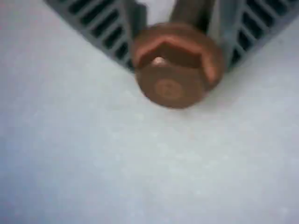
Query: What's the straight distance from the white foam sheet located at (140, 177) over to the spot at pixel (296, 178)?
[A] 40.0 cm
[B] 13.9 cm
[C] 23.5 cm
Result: [B]
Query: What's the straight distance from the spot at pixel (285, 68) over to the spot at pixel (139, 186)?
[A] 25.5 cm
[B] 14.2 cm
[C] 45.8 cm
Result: [B]
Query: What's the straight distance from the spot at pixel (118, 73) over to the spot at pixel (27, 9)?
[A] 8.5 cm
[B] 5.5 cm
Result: [B]
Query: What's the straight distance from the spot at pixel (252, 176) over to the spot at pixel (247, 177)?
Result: 0.5 cm.
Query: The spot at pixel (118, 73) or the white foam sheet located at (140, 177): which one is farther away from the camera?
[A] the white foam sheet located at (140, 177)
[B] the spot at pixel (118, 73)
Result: [A]
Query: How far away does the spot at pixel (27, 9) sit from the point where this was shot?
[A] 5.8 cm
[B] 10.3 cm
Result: [B]
